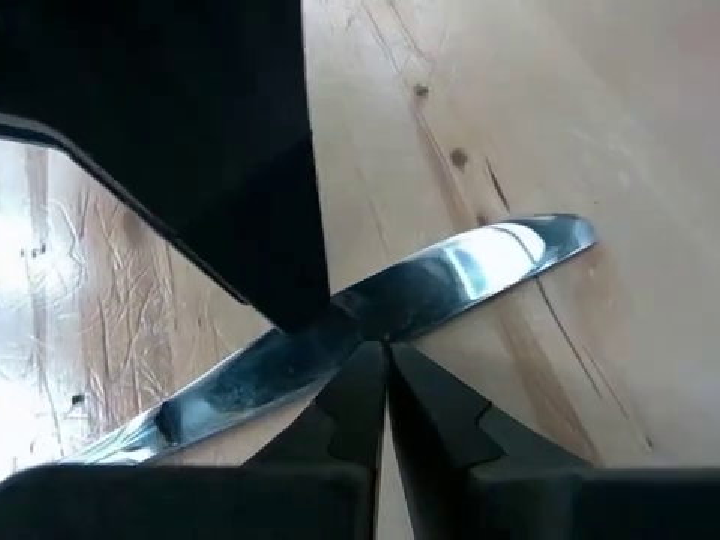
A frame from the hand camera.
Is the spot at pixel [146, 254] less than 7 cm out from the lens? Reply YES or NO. NO
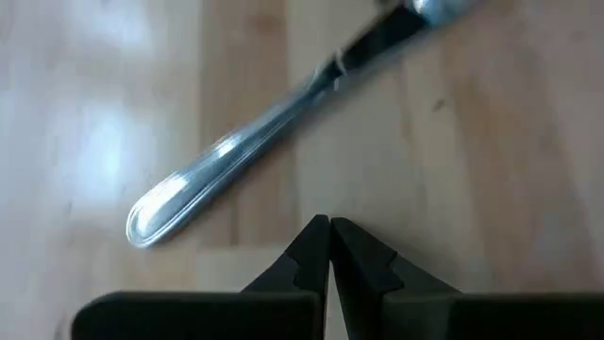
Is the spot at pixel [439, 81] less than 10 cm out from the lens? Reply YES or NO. NO
